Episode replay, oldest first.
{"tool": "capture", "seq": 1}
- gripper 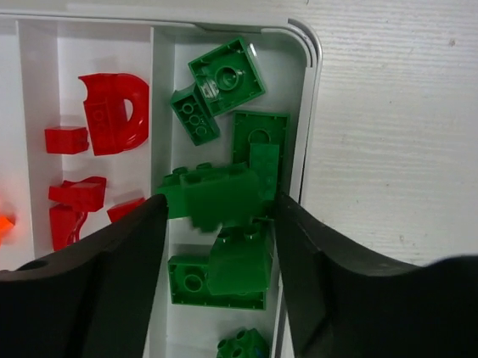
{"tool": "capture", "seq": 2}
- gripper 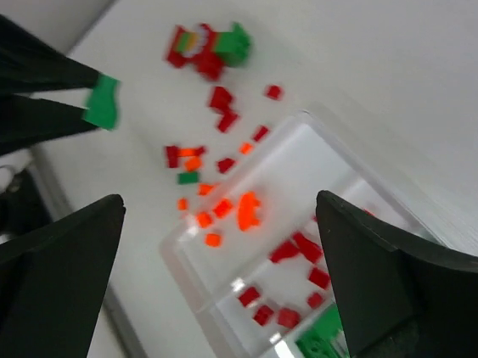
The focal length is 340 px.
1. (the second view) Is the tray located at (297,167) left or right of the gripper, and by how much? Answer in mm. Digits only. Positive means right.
90
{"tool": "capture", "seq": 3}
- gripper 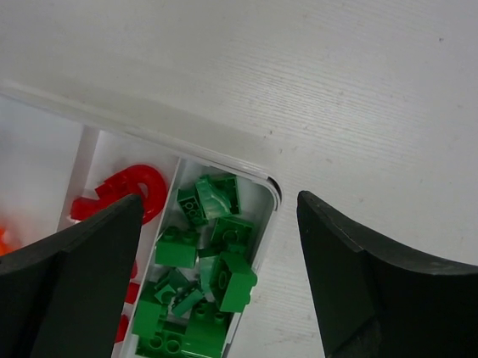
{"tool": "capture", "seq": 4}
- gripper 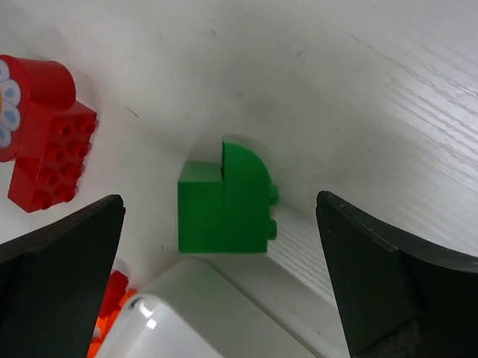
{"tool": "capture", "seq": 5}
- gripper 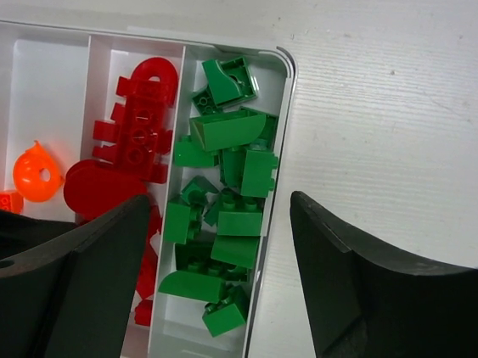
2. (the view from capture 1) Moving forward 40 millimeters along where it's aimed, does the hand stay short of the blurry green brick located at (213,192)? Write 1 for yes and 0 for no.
0
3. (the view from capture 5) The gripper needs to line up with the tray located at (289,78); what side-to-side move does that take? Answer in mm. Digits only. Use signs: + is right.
46
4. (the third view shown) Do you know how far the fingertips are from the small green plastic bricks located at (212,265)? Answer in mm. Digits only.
134
